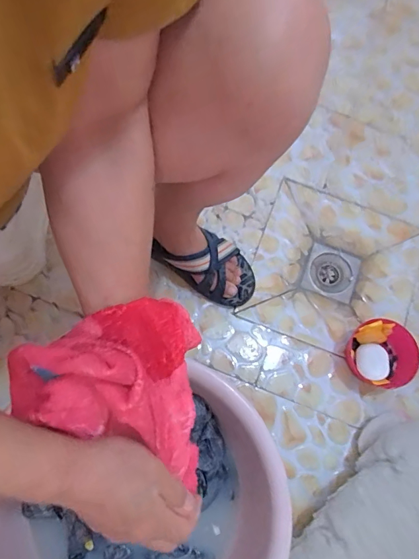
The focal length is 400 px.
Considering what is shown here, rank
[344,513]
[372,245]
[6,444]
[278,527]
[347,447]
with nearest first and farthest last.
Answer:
[6,444]
[278,527]
[344,513]
[347,447]
[372,245]

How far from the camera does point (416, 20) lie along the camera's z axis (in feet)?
3.071

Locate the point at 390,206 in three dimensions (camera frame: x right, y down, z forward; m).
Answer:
(0.348, -0.138, 0.816)

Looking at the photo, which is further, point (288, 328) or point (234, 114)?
point (288, 328)

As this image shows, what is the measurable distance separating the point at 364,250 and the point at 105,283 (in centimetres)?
59.6

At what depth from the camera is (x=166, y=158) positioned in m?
0.318

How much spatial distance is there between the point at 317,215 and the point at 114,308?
562 mm

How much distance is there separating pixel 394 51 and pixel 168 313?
0.882 meters

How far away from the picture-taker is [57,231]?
0.332 m

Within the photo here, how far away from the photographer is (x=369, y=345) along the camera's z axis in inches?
27.45

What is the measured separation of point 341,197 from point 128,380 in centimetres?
64.6

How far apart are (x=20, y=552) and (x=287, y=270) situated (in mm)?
616

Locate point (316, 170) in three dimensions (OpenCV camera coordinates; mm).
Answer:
(207, -211, 817)

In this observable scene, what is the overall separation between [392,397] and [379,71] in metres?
0.666

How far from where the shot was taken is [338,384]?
0.700 m

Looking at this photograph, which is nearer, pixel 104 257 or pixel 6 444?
pixel 6 444

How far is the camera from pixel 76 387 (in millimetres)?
309

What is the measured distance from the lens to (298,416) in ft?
2.210

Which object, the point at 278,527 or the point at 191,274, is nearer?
the point at 278,527

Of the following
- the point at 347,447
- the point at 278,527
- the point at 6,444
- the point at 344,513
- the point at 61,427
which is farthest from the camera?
the point at 347,447

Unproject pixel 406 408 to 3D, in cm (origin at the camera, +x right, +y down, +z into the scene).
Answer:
(33.5, 22.3, 69.4)

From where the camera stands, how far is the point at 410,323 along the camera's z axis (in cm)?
74.7

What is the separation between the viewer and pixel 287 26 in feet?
0.840
